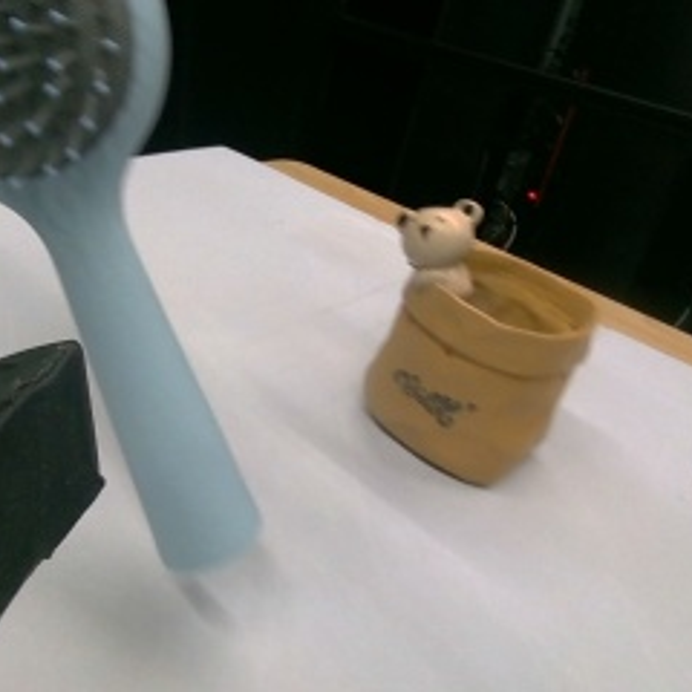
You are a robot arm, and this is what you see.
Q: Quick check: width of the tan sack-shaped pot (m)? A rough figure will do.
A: 0.07
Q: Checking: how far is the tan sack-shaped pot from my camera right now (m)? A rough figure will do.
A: 0.23
